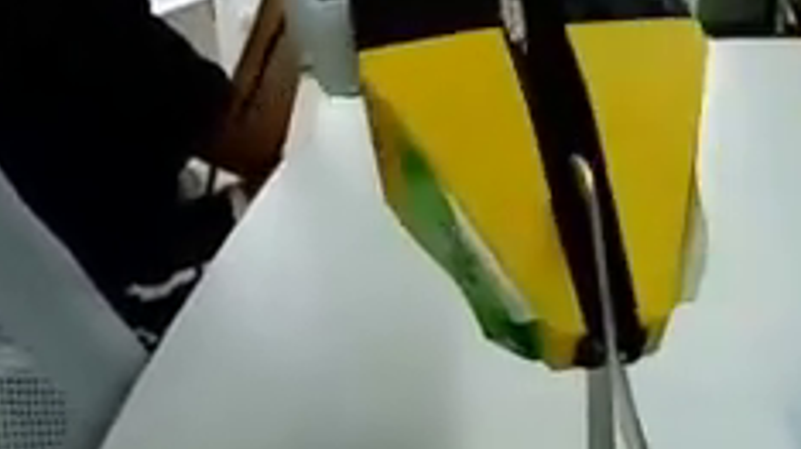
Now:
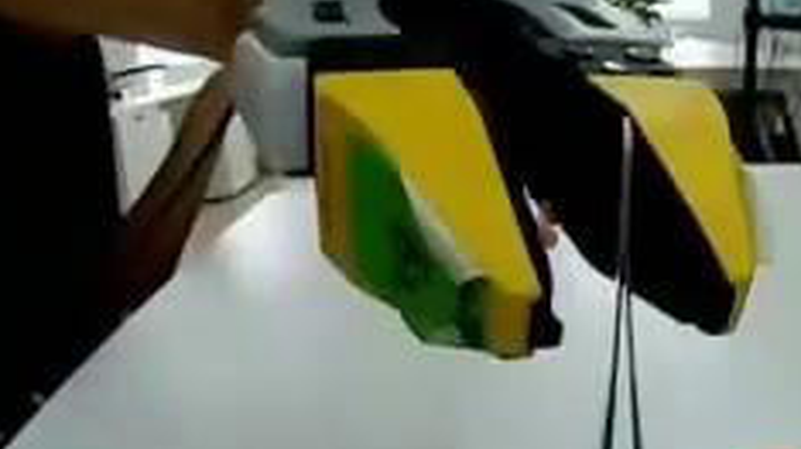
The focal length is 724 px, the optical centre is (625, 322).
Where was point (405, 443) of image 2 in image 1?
hidden
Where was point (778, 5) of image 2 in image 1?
out of view
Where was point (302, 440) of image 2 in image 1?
hidden
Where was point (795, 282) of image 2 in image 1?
out of view
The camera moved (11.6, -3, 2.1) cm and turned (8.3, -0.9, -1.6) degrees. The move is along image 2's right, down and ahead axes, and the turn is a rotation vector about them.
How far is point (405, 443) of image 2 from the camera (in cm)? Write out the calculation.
Match in image 1: hidden, so can't triangulate
Depth ≈ 29.2 cm
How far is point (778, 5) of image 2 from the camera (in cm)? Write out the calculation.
Match in image 1: out of view, so can't triangulate
Depth ≈ 178.0 cm
